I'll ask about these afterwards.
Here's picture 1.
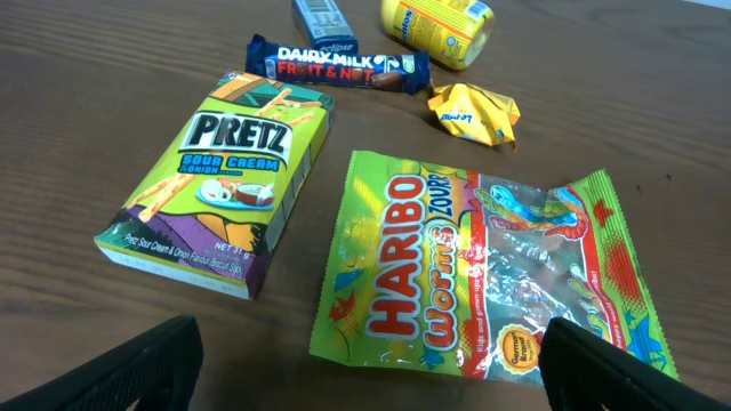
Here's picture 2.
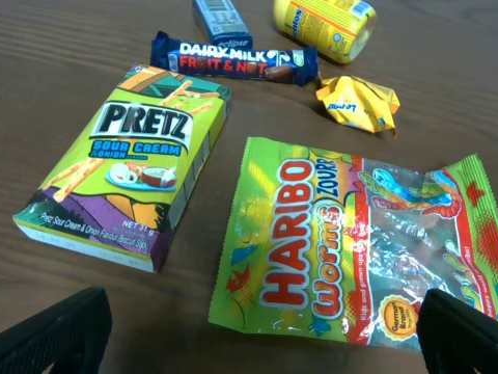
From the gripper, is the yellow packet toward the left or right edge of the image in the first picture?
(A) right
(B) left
(A) right
